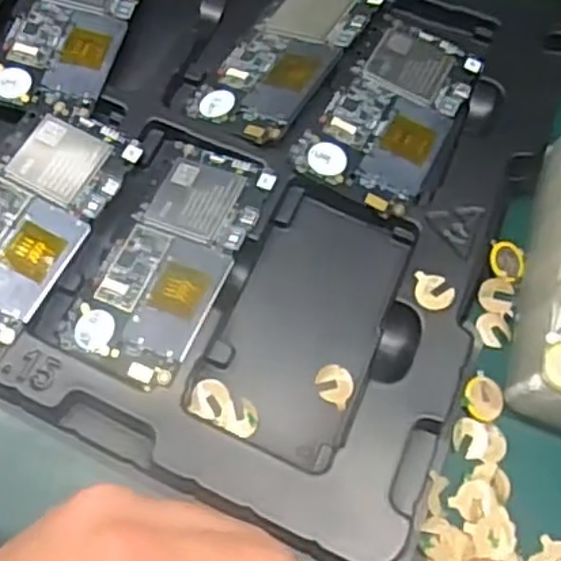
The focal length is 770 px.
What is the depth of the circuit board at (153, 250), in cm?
37.9
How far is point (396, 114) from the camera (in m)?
0.412
